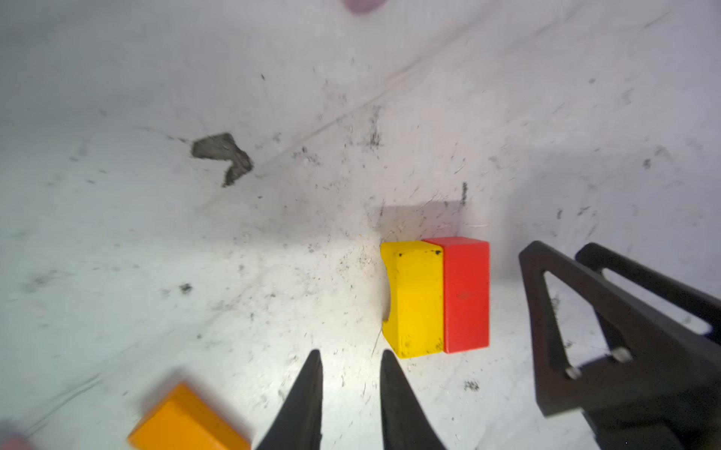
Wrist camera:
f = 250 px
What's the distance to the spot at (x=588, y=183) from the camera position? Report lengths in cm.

Roughly 19.9 cm.

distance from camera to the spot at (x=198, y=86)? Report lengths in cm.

Approximately 13.8 cm.

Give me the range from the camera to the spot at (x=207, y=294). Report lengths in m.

0.146 m, roughly.

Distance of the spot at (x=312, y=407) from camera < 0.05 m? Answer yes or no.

No

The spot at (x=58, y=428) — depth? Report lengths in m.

I'd estimate 0.135 m.

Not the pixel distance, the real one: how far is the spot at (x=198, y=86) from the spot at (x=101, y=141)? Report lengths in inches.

Looks like 2.2 in.

